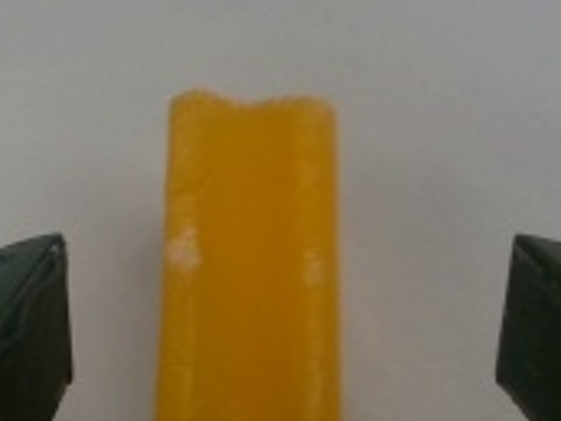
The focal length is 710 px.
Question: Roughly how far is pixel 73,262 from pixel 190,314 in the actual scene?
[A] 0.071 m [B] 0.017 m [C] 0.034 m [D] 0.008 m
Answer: A

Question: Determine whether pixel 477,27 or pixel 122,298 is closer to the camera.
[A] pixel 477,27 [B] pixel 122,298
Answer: B

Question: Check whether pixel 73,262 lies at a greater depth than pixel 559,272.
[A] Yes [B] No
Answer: A

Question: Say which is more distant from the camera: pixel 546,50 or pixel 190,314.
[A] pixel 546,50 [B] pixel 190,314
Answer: A

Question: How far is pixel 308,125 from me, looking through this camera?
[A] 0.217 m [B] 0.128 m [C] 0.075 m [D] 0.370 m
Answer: B

